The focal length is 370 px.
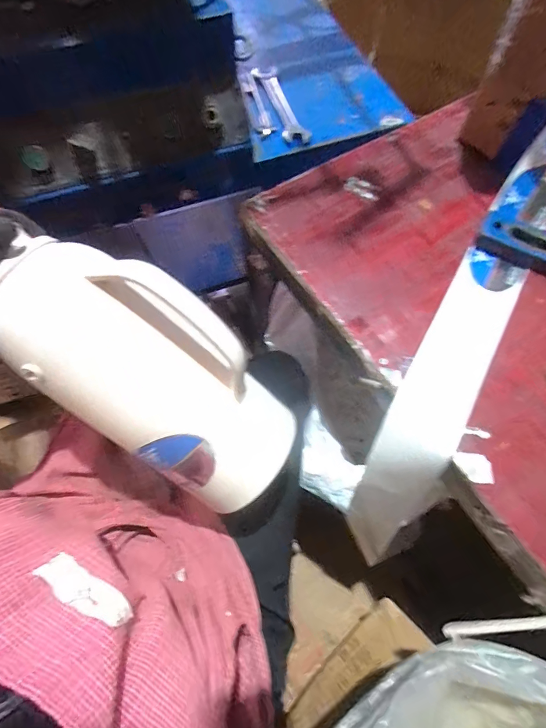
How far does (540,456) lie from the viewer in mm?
378

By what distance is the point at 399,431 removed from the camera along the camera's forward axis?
0.403 meters

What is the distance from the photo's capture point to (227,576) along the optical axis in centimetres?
38.5

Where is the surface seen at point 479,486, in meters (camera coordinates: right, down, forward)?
(0.204, 0.121, 0.368)

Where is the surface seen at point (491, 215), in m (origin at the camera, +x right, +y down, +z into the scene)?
(0.282, -0.191, 0.481)

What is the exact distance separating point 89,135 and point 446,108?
53.7 cm

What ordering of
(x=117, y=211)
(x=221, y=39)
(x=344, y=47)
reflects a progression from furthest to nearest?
1. (x=344, y=47)
2. (x=117, y=211)
3. (x=221, y=39)

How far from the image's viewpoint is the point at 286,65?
25.68 inches

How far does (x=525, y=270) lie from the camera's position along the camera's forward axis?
18.48 inches

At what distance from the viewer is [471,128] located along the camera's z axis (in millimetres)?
539

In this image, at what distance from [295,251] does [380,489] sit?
12.50 inches

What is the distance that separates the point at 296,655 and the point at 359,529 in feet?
1.295

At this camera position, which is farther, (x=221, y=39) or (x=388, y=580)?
(x=388, y=580)

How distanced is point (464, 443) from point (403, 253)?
0.810ft

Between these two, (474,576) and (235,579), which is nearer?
(235,579)

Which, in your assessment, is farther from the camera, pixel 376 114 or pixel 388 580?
pixel 388 580

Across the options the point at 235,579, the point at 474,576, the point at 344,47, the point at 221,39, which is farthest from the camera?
the point at 474,576

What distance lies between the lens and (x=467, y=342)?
433mm

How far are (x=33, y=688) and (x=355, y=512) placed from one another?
1.361 ft

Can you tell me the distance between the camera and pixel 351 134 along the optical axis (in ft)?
1.942

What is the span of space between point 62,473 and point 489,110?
28.55 inches

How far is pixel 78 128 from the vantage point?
1.621ft

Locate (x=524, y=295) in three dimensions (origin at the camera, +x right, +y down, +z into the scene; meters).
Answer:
(0.307, -0.084, 0.457)
